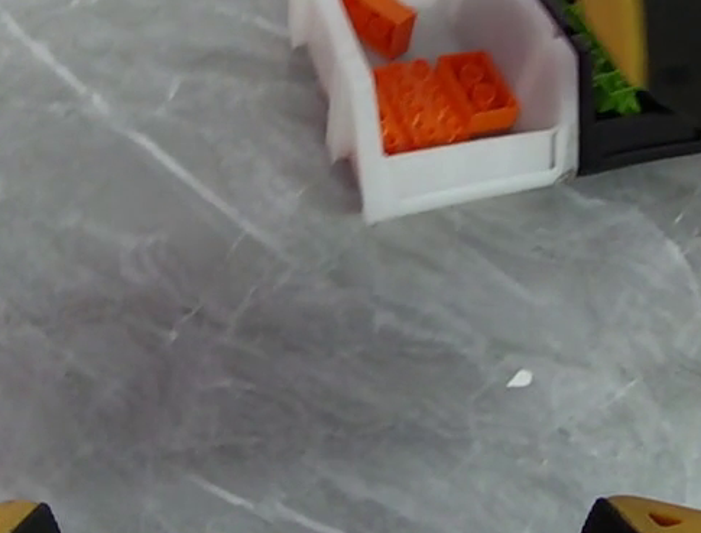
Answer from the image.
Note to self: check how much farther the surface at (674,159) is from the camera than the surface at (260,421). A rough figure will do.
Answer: 4 inches.
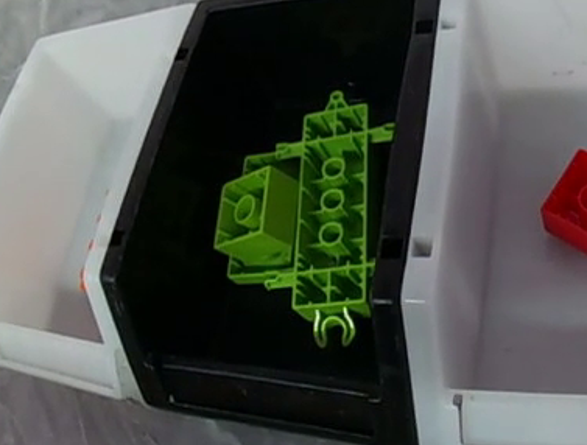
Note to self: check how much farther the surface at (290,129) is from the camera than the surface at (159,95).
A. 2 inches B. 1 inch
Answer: A. 2 inches
